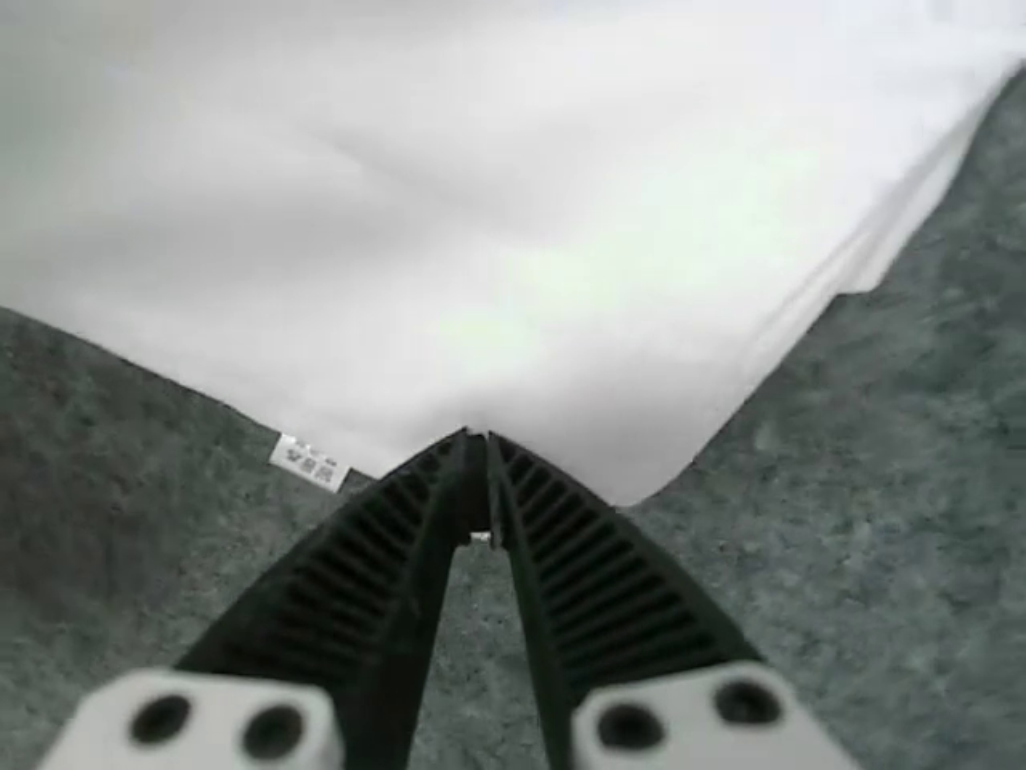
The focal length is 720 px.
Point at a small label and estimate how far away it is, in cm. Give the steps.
Pixel: (294, 456)
Edges: (277, 447), (342, 480)
Span in the image = sqrt((342 - 277)^2 + (480 - 447)^2) = 73 px
True span ≈ 1.6 cm
Depth = focal length * true span / span in the image = 720 * 1.6 / 73 = 15.8 cm
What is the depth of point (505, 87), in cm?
12.2
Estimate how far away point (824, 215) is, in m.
0.129
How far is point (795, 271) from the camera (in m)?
0.134
